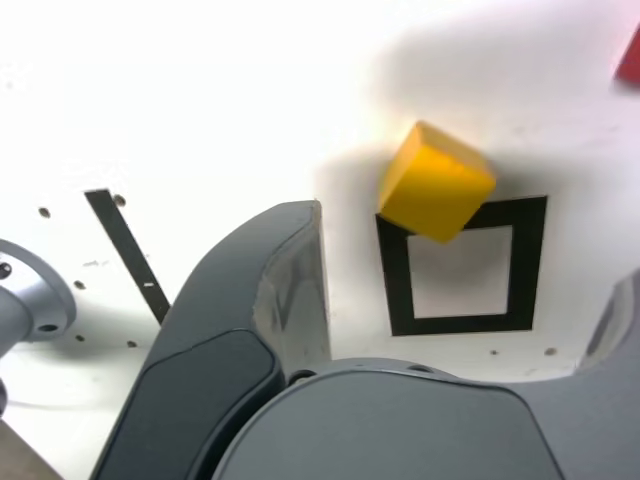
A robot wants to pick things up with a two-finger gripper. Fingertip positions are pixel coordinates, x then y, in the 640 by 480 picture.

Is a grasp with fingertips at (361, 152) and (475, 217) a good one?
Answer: Yes

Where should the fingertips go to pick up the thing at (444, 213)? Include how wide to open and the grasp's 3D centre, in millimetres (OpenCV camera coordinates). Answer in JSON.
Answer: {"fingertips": [[354, 195], [511, 135]], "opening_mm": 86, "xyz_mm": [59, -39, 208]}

